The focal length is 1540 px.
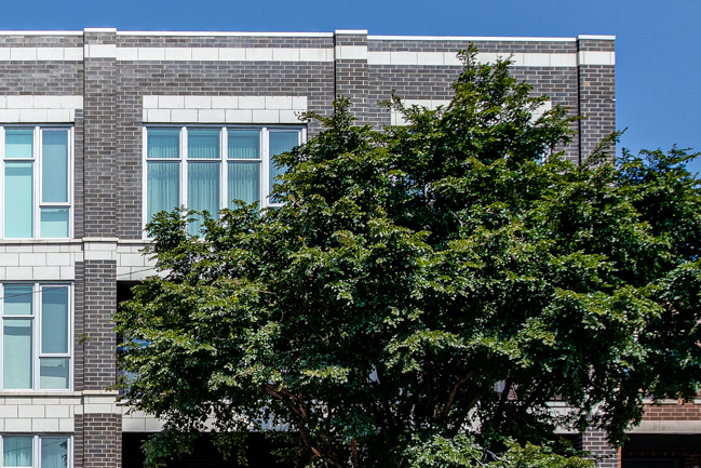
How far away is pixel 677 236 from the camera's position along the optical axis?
27259 mm

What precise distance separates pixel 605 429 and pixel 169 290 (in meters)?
9.17

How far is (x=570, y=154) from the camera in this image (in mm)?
35944

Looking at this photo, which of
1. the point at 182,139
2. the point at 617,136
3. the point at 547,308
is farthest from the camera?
the point at 182,139

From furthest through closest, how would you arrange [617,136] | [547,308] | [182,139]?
[182,139] > [617,136] > [547,308]

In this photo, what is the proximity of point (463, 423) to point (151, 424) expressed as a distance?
845 cm

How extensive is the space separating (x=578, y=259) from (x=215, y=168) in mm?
12046

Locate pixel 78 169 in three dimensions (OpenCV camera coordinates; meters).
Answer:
(-6.18, -1.49, 34.66)

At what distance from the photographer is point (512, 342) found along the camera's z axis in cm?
2488

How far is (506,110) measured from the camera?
28.3m

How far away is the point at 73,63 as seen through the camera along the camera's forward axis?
115 ft

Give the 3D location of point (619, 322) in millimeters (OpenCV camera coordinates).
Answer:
(4240, 1418, 24896)

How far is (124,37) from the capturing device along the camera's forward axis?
3538cm

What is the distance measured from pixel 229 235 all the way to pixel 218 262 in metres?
0.69

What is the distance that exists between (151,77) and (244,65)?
2153mm

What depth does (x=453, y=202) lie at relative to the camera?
26.5 m

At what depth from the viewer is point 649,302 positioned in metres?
25.4

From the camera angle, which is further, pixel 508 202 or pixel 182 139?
pixel 182 139

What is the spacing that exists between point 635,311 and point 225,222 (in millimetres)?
8092

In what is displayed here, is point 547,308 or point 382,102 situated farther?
point 382,102

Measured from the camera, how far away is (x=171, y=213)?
31.0m

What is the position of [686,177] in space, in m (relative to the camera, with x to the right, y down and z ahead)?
(5.73, -0.94, 27.22)

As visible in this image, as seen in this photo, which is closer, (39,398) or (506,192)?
(506,192)
